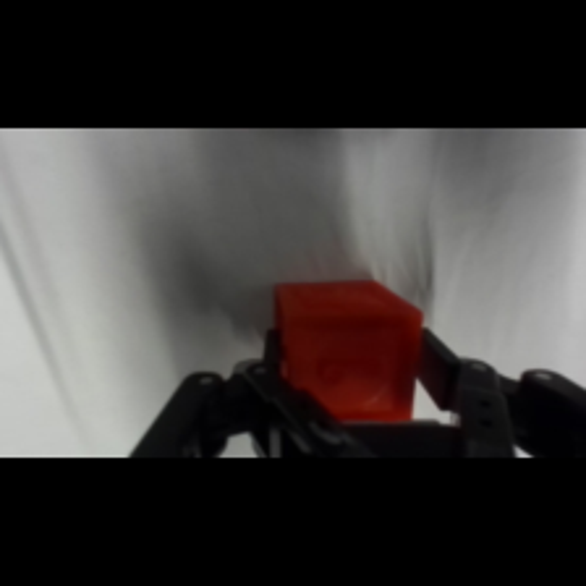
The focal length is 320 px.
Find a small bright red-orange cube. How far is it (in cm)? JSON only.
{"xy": [346, 351], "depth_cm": 13.5}
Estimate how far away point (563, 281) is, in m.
0.177
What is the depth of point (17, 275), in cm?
15.1
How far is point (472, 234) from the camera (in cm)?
16.5
